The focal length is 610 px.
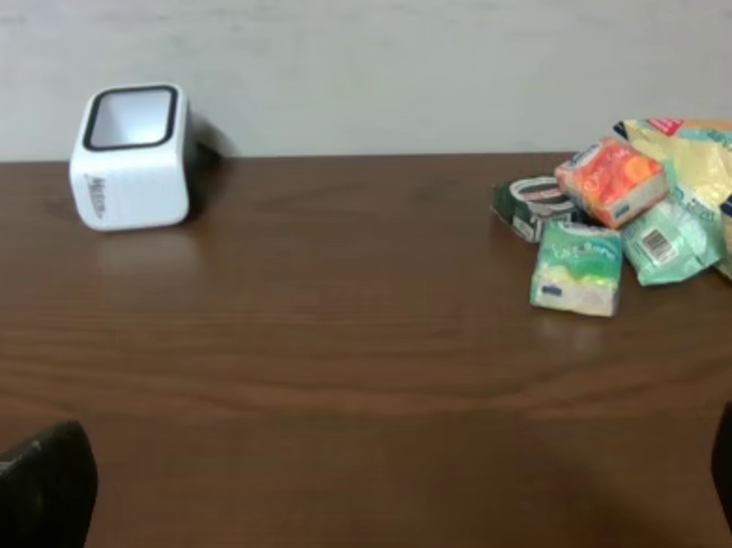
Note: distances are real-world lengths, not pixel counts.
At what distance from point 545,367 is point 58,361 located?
0.951 ft

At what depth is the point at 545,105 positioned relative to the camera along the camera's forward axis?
0.572 meters

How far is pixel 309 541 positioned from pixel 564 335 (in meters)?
0.192

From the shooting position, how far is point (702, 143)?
436 mm

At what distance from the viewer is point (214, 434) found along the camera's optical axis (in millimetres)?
319

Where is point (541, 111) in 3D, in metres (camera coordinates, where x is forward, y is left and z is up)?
(0.575, -0.171, 0.158)

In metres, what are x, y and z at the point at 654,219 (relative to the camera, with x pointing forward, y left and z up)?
(0.408, -0.199, 0.037)

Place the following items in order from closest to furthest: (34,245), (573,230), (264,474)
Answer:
(264,474), (573,230), (34,245)

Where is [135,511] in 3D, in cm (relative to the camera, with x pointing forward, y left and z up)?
(28.5, 10.4, -10.8)

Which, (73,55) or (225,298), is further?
(73,55)

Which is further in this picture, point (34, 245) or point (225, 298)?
point (34, 245)

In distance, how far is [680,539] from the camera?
252mm

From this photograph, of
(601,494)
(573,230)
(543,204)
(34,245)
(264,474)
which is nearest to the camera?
(601,494)

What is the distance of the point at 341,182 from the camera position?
566mm

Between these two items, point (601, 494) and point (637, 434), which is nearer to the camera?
point (601, 494)

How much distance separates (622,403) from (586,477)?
56 millimetres

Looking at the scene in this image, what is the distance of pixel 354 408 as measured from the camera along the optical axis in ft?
1.078

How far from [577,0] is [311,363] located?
39.7cm

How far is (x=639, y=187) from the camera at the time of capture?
1.320 feet

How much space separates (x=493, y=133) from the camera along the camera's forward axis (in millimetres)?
592

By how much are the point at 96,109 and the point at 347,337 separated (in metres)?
0.314

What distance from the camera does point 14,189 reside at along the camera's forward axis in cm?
59.5

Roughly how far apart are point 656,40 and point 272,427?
0.475 meters
